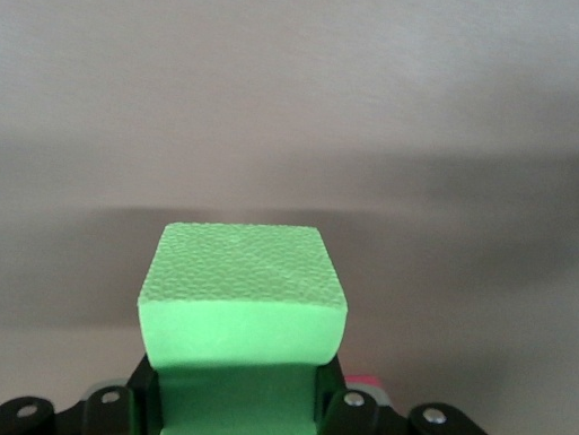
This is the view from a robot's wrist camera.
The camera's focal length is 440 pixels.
Q: Looking at this photo, what's the depth of the green block at (240, 306), in m?
A: 0.121
Q: Looking at this photo, what's the depth of pixel (283, 220), in m?
A: 0.273
Q: Looking at this photo, what's the depth of pixel (309, 319), in m?
A: 0.125
Q: Looking at this photo, what's the depth of pixel (53, 399), in m?
A: 0.279
Q: Looking at this photo, what's the depth of pixel (498, 340), in m?
A: 0.324
Q: Looking at this photo, what's the depth of pixel (104, 403), in m?
A: 0.111
Q: Judge whether pixel (149, 85) lies more than 0.15 meters away from the camera. (yes/no)
A: yes
